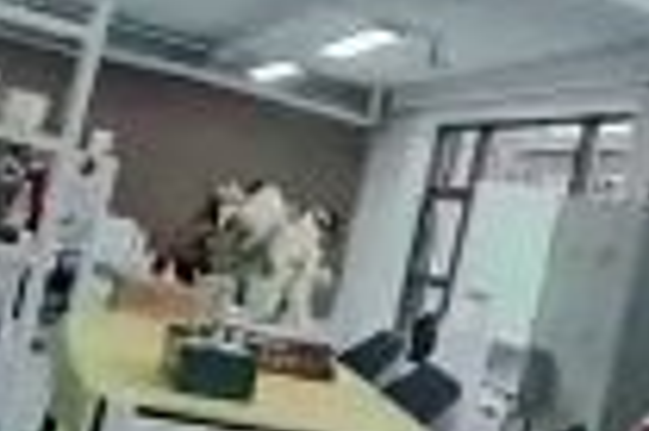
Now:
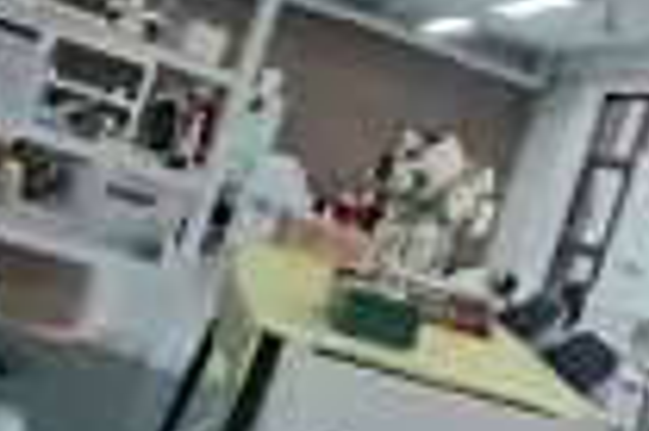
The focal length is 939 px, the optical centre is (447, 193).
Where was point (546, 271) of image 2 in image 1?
[395, 306]
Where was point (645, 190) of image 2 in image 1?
[485, 217]
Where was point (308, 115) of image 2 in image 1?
[142, 173]
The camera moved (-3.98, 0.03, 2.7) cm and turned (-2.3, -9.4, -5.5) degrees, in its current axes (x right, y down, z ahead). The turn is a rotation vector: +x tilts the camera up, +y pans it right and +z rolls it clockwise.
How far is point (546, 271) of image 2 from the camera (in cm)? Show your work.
Match in image 1: (395, 306)
Lens distortion: small
Without the rotation = (395, 306) rotated by (2.3, 9.4, 5.5) degrees = (540, 270)
Disparity in x = 540 - 546 = -6 px, too small to triangulate
Depth by eye ~ 695.2 cm
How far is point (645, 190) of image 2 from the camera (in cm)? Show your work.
Match in image 1: (485, 217)
Lens distortion: small
Without the rotation = (485, 217) rotated by (2.3, 9.4, 5.5) degrees = (641, 190)
Disparity in x = 641 - 645 = -4 px, too small to triangulate
Depth by eye ~ 652.9 cm
